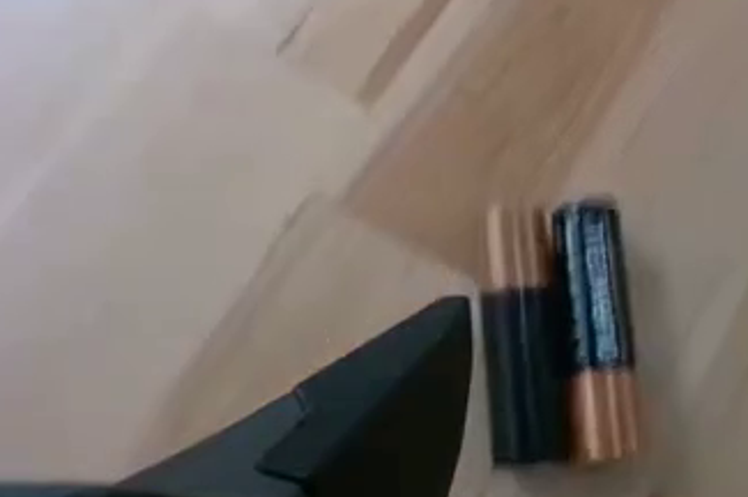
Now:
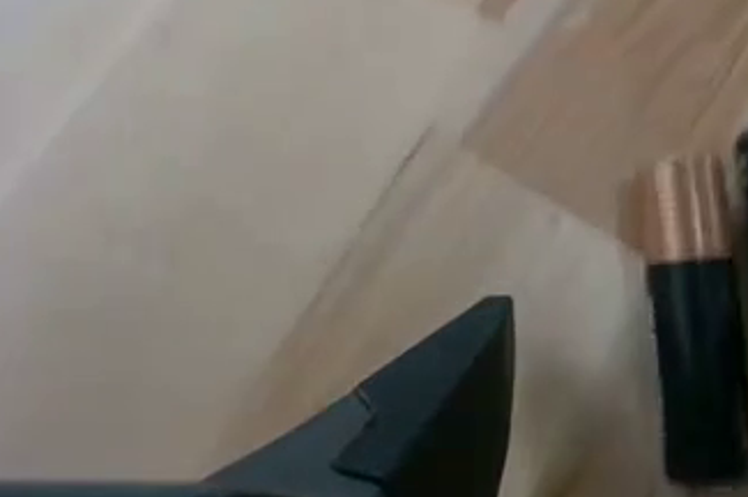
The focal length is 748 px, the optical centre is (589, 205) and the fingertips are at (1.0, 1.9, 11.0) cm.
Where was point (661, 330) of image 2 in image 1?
[489, 346]
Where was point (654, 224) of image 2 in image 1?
[485, 261]
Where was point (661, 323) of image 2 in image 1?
[489, 341]
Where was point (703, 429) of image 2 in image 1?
[521, 430]
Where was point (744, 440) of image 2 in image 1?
[570, 439]
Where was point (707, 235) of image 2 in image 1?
[527, 275]
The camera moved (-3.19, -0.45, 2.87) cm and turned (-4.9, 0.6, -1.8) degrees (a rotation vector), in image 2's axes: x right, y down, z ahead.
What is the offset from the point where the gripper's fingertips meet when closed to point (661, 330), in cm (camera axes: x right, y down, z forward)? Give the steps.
Match in image 1: (489, 346)
Lens distortion: small
Without the rotation = (489, 346) rotated by (4.9, -0.6, 1.8) degrees = (479, 278)
Disparity in x = 479 - 661 = -182 px
Pixels from centre = 479 - 589 = -110 px
Depth = (focal length * move right - pixels from centre * move ahead) / disparity = (748 * (-3.19) - (-110) * 2.87) / (-182) = (-2386.12 - (-315.7)) / (-182) = -2070.42 / (-182) = 11.4 cm
Right of the camera = (x - centre x) * depth / focal length = (661 - 589) * 11.4 / 748 = 1.1 cm
Down from the camera = (y - centre y) * depth / focal length = (330 - 205) * 11.4 / 748 = 1.9 cm
From the fingertips = (right, down, depth) - fingertips = (1.1, 1.9, 11.4) - (1.0, 1.9, 11.0) = (0.1, 0.0, 0.4) cm
Would closing now pinch that exact spot? yes
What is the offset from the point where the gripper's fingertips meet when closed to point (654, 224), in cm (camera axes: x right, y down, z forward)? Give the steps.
Match in image 1: (485, 261)
Lens distortion: small
Without the rotation = (485, 261) rotated by (4.9, -0.6, 1.8) degrees = (477, 194)
Disparity in x = 477 - 654 = -177 px
Pixels from centre = 477 - 589 = -112 px
Depth = (focal length * move right - pixels from centre * move ahead) / disparity = (748 * (-3.19) - (-112) * 2.87) / (-177) = (-2386.12 - (-321.44)) / (-177) = -2064.68 / (-177) = 11.7 cm
Right of the camera = (x - centre x) * depth / focal length = (654 - 589) * 11.7 / 748 = 1.0 cm
Down from the camera = (y - centre y) * depth / focal length = (224 - 205) * 11.7 / 748 = 0.3 cm
From the fingertips = (right, down, depth) - fingertips = (1.0, 0.3, 11.7) - (1.0, 1.9, 11.0) = (0.0, -1.6, 0.7) cm
Would closing now pinch that exact spot? maybe
